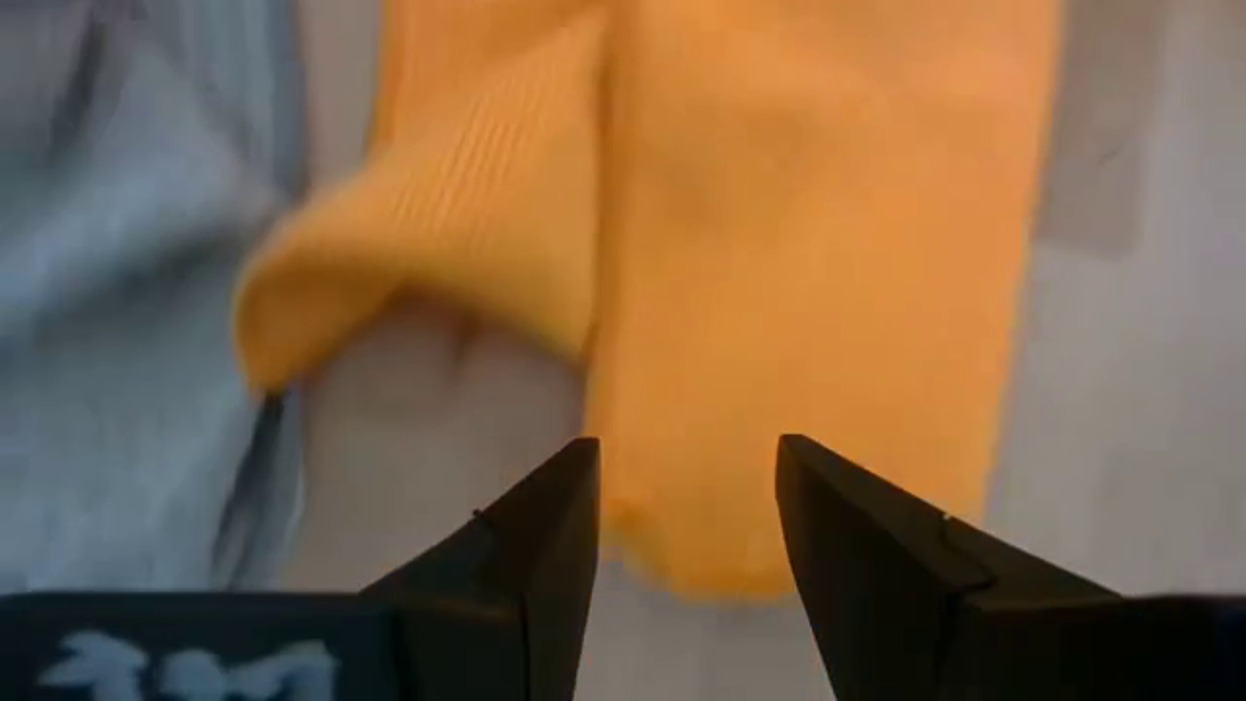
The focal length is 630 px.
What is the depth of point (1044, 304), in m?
0.159
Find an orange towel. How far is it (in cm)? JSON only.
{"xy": [715, 176], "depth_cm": 12.6}
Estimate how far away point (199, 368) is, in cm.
12.2
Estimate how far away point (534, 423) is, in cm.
13.7
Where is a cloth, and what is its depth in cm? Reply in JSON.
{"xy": [148, 458], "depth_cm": 11.9}
